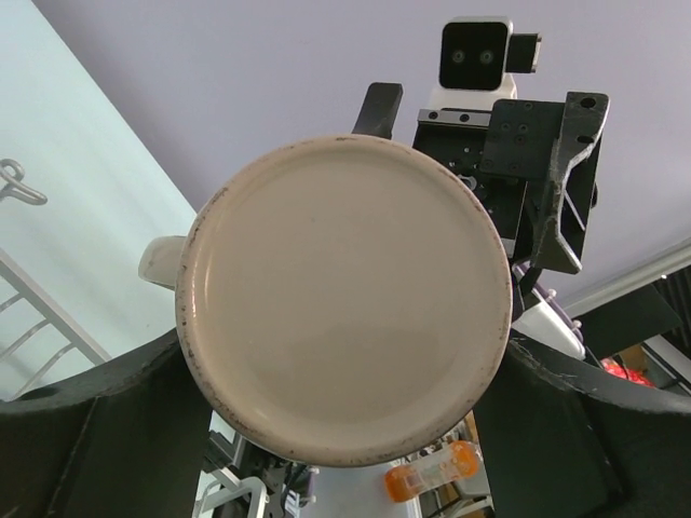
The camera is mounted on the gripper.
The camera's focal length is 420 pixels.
whats closer to the camera the point at column 41, row 71 or the point at column 45, row 338
Answer in a sentence.
The point at column 45, row 338 is in front.
Is the point at column 41, row 375 or is the point at column 628, row 155 the farther one from the camera? Tell me briefly.
the point at column 628, row 155
Could you estimate how far the point at column 123, row 25 is from the camera? Round it. Tell me briefly.
62 cm, roughly.
